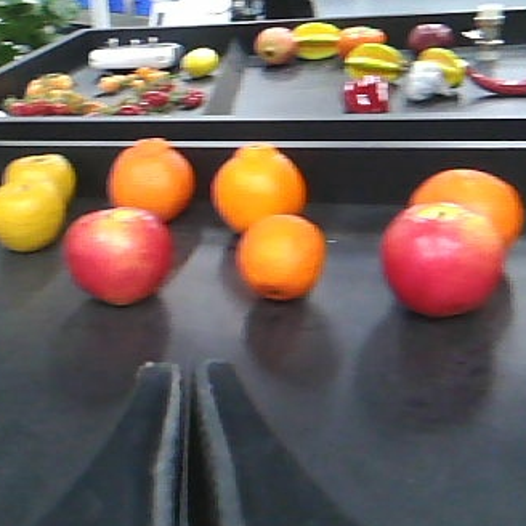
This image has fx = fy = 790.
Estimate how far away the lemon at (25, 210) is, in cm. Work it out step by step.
Physical size ≈ 7.9 cm
Edges: (25, 180), (25, 250)
Size in pixels = 250 - 180 = 70 px
Depth = focal length * physical size / size in pixels = 790 * 7.9 / 70 = 89.2 cm
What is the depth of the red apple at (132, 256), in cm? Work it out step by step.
Physical size ≈ 9.8 cm
Edges: (64, 256), (172, 256)
Size in pixels = 172 - 64 = 108 px
Depth = focal length * physical size / size in pixels = 790 * 9.8 / 108 = 71.7 cm
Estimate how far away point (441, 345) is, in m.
0.63
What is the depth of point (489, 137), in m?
0.95
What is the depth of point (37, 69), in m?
1.59
